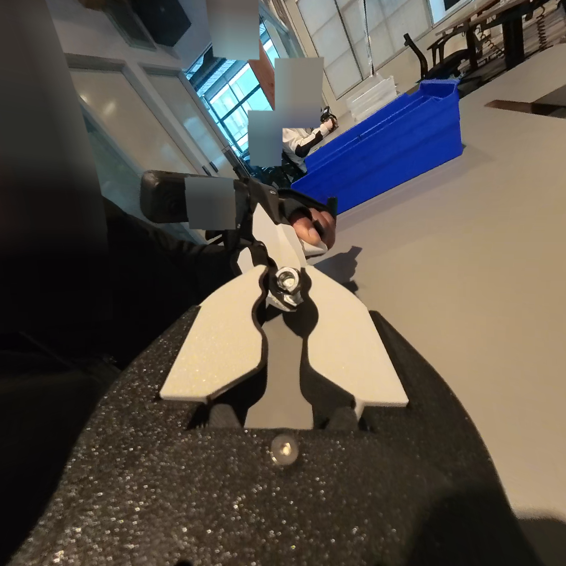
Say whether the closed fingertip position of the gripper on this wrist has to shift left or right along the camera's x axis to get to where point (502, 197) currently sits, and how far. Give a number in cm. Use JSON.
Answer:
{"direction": "right", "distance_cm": 24.5}

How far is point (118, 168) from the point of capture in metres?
2.248

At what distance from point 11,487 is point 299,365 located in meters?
0.259

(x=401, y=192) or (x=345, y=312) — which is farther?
(x=401, y=192)

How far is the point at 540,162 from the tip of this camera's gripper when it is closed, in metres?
0.344

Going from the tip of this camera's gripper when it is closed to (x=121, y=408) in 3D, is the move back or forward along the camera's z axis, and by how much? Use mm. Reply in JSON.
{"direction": "back", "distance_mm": 84}

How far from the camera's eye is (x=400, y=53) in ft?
15.477

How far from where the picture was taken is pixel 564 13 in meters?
2.655

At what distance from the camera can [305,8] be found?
4.946 metres

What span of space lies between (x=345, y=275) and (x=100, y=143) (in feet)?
9.248

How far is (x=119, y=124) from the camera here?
233.4cm

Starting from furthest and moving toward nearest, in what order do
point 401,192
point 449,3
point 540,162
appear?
point 449,3 > point 401,192 > point 540,162

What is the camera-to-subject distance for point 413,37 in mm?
4607

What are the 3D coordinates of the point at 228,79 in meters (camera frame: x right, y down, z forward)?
(-1.034, -3.893, 4.541)

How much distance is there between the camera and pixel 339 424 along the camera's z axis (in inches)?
2.19

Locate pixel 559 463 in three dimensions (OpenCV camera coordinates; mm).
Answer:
(133, 87, 114)

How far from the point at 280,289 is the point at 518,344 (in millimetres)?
163

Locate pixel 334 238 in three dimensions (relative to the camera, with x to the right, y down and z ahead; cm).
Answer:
(6.0, -5.1, 27.7)

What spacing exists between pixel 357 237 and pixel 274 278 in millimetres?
272

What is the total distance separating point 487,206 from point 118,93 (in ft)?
11.430

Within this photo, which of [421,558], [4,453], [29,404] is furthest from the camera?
[29,404]

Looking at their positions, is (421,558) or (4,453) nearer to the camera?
(421,558)

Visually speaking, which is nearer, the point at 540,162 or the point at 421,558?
the point at 421,558

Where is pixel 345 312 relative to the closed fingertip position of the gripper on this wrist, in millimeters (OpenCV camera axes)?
(24, 22, -53)

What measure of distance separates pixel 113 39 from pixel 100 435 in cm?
402.8

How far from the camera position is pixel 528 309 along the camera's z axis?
0.556 feet

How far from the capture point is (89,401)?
257 millimetres
